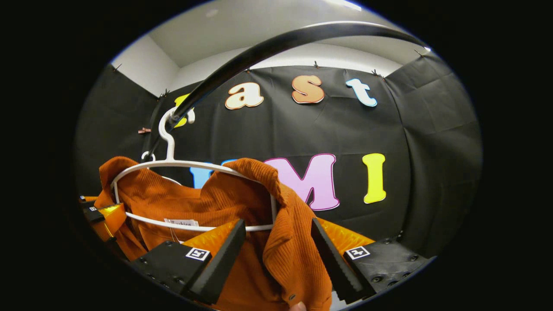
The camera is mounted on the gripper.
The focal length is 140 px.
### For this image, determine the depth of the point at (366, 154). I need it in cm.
Approx. 64.1 cm.

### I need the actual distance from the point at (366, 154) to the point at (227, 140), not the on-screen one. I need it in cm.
Approx. 76.7 cm.

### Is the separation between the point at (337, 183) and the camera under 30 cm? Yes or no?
No.

